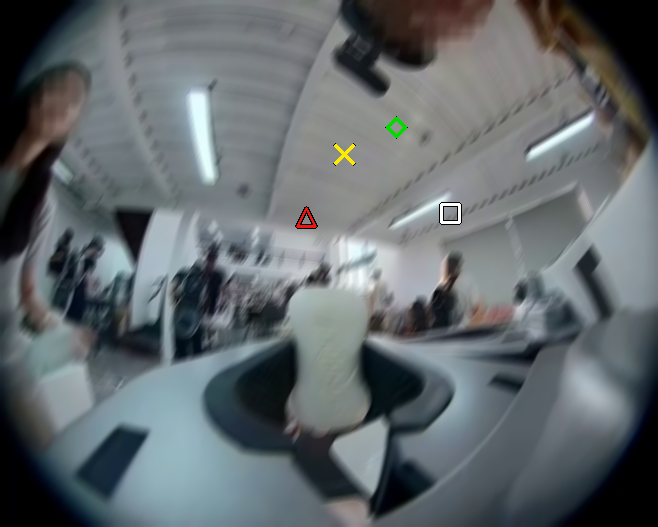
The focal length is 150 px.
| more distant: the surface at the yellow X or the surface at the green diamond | surface at the yellow X |
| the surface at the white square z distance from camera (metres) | 2.76 |
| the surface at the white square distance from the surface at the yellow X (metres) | 2.63 |
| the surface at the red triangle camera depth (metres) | 3.26 |
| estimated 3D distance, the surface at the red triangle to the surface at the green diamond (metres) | 2.36 |
